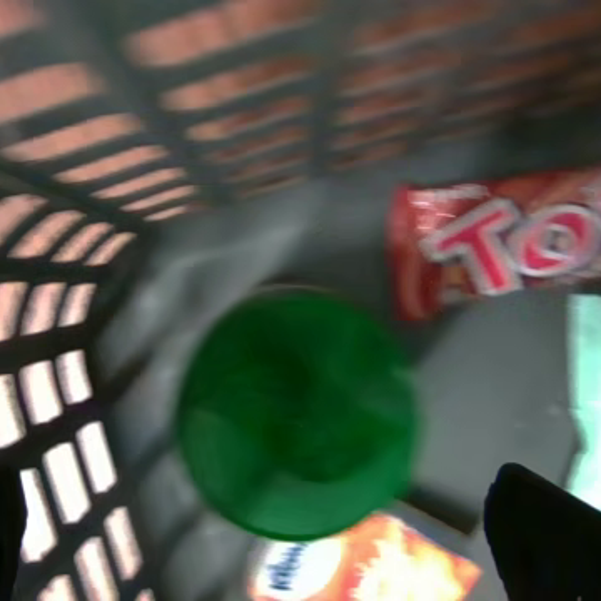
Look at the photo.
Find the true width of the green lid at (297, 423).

~60 millimeters.

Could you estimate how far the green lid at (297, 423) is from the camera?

~137 millimeters.

